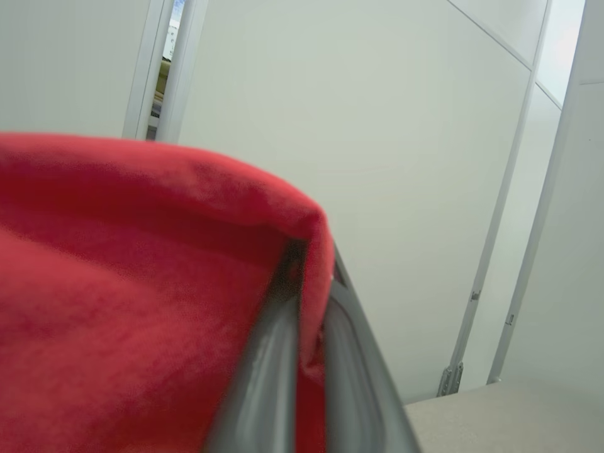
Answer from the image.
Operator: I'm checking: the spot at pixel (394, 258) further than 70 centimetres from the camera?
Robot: yes
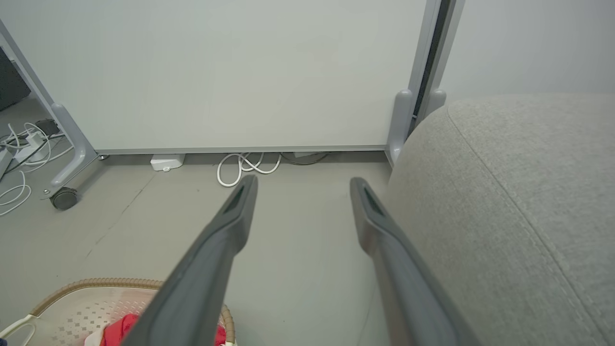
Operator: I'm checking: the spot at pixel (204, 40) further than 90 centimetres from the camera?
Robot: no
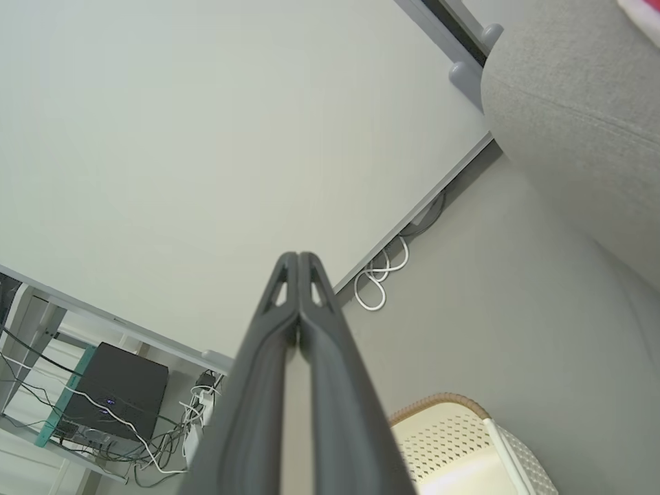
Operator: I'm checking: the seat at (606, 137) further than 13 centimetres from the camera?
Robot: yes
